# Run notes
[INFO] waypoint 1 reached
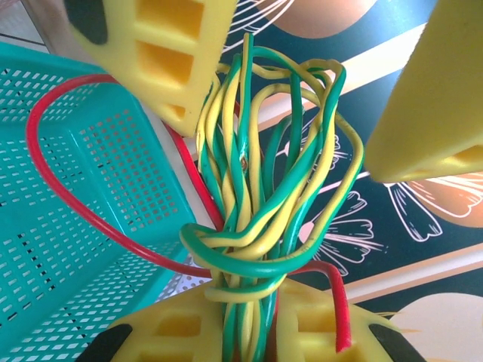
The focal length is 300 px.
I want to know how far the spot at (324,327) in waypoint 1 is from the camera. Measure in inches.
2.8
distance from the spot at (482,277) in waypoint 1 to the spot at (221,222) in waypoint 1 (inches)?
23.7
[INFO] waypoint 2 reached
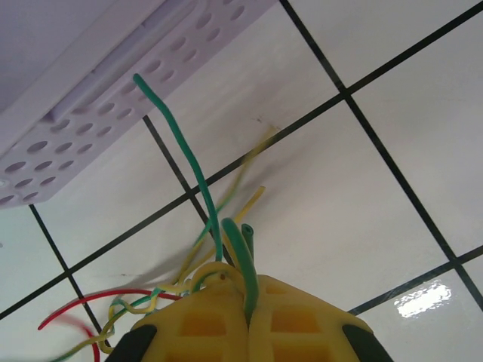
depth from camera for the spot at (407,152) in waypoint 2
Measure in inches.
5.8
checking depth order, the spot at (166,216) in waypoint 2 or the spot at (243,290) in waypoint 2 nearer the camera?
spot at (243,290) in waypoint 2
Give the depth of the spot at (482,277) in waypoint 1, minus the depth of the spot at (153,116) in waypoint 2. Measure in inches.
12.4
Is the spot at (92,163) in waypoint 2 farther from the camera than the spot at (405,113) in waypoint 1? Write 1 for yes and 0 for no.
1
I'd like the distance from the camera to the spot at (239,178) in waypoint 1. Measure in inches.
2.7
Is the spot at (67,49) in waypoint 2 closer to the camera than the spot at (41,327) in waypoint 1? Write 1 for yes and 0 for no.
1
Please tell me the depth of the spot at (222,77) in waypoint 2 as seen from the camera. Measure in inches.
6.5
